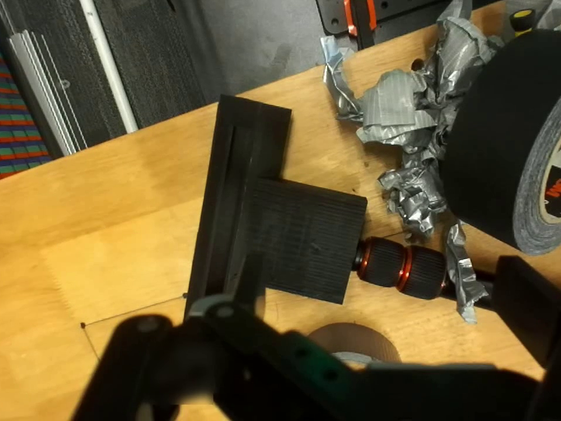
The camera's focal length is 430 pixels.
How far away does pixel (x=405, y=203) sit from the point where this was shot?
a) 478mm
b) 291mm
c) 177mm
b
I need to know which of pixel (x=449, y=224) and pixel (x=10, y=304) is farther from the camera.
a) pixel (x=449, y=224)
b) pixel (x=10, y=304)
b
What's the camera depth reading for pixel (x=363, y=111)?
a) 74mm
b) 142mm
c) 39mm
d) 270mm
d
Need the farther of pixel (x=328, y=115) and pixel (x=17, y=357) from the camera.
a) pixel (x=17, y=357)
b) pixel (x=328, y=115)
a
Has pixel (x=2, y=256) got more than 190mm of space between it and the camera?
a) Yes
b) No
a
